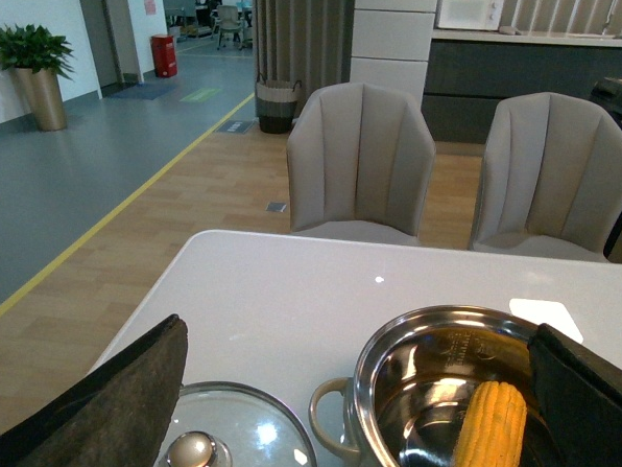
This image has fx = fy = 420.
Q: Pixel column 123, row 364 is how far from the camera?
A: 0.08 meters
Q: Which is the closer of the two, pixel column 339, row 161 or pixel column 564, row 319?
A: Pixel column 564, row 319
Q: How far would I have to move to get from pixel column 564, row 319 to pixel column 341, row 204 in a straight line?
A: 0.95 meters
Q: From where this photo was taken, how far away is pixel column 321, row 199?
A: 1.49 meters
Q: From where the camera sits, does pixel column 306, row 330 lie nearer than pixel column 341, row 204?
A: Yes
